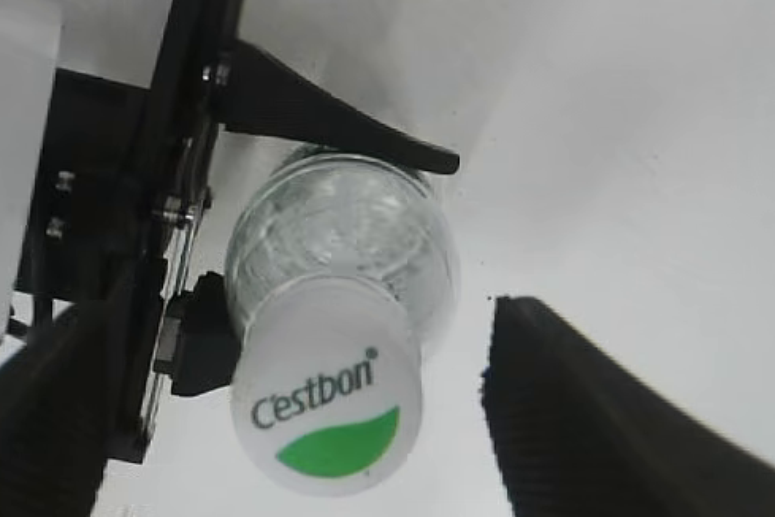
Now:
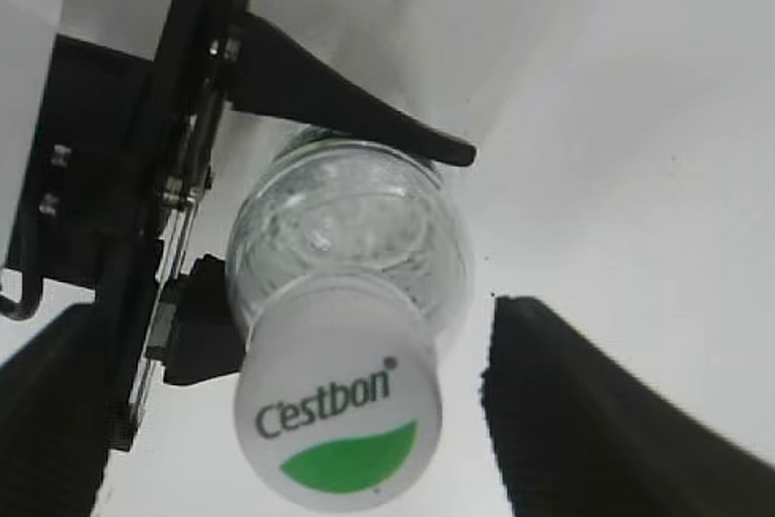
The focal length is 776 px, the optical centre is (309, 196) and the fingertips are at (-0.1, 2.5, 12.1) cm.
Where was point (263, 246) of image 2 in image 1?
[259, 255]
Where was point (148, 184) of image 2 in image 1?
[149, 205]
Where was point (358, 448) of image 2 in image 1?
[347, 433]
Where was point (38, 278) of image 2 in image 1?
[48, 299]
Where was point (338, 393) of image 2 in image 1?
[325, 384]
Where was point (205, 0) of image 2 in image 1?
[195, 30]
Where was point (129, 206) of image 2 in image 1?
[131, 227]
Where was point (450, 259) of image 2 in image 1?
[437, 261]
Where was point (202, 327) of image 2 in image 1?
[205, 339]
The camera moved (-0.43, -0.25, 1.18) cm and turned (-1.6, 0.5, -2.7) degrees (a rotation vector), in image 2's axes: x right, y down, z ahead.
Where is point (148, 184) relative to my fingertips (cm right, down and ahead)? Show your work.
In image 1: (149, 205)
Lens distortion: small
Corrected for the turn = (149, 205) rotated by (1.6, -0.5, 2.7) degrees = (142, 176)
Parallax in y = 176 - 184 = -8 px, too small to triangulate
Depth ~ 20.7 cm
Right of the camera = (x - centre x) * depth / focal length = (148 - 309) * 20.7 / 776 = -4.3 cm
Down from the camera = (y - centre y) * depth / focal length = (184 - 196) * 20.7 / 776 = -0.3 cm
From the fingertips = (right, down, depth) - fingertips = (-4.3, -0.3, 20.7) - (-0.1, 2.5, 12.1) = (-4.2, -2.8, 8.6) cm
Between the fingers? no
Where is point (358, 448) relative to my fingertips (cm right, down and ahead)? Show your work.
In image 1: (347, 433)
Lens distortion: small
Corrected for the turn = (347, 433) rotated by (1.6, -0.5, 2.7) degrees = (329, 411)
Parallax in y = 411 - 448 = -37 px
Pixels from centre = 411 - 196 = 215 px
Depth = (focal length * move down - pixels from centre * move ahead) / parallax = (776 * (-0.25) - 215 * 1.18) / (-37) = (-194 - 253.7) / (-37) = -447.7 / (-37) = 12.1 cm
Right of the camera = (x - centre x) * depth / focal length = (358 - 309) * 12.1 / 776 = 0.8 cm
Down from the camera = (y - centre y) * depth / focal length = (448 - 196) * 12.1 / 776 = 3.9 cm
From the fingertips = (right, down, depth) - fingertips = (0.8, 3.9, 12.1) - (-0.1, 2.5, 12.1) = (0.9, 1.4, 0.0) cm
Between the fingers? maybe
